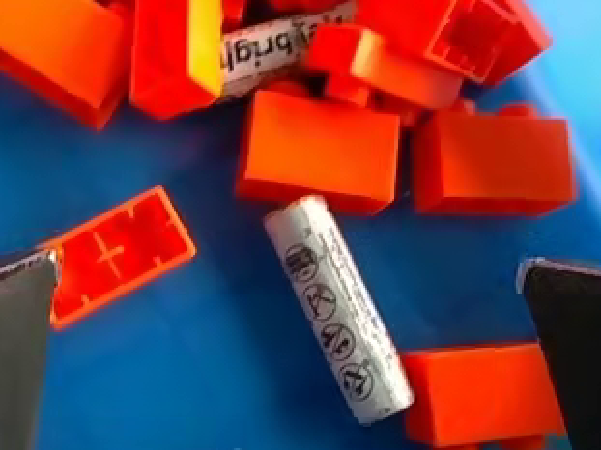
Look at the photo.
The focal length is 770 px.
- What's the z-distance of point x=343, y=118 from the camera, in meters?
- 0.160 meters
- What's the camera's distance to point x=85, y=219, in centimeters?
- 15.6 centimeters
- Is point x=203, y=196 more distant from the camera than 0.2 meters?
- nope
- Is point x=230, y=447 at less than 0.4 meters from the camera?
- yep
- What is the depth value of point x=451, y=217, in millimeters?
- 175 millimeters
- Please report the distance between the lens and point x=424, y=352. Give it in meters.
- 0.154 meters
